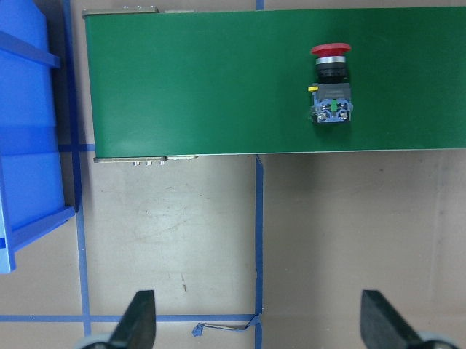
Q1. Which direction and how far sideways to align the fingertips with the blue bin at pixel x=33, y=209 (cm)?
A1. left: 23.7 cm

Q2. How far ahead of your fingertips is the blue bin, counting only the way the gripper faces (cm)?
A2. 21.1 cm

